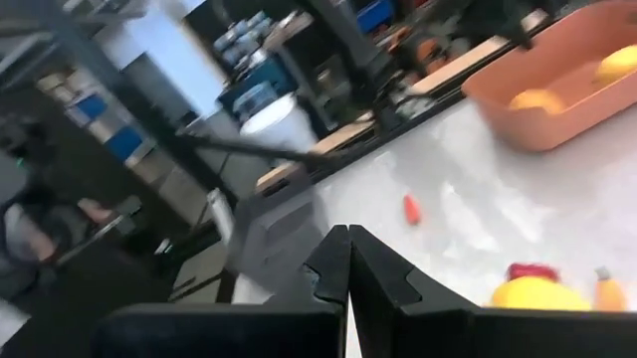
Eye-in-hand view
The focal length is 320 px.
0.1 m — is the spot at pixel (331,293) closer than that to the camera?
Yep
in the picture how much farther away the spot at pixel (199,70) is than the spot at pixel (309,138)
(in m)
2.03
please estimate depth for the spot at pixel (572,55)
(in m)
0.45
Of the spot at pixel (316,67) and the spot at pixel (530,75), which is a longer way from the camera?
spot at pixel (316,67)
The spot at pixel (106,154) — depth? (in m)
2.74
